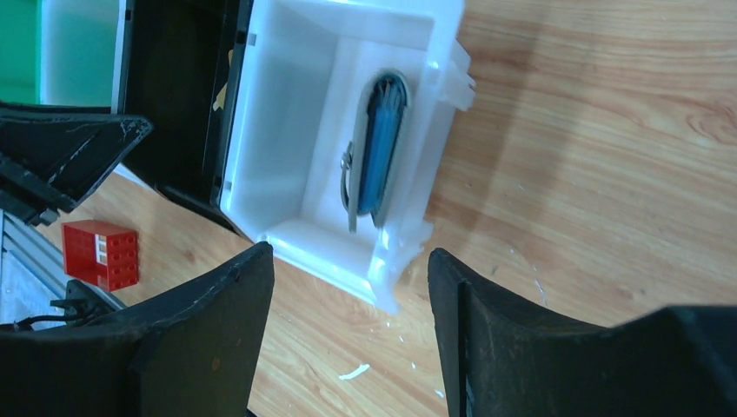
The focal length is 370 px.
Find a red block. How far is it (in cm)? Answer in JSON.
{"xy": [101, 243], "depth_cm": 41.2}
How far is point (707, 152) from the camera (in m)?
0.187
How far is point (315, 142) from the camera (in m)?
0.285
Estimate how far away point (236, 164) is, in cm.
23.0
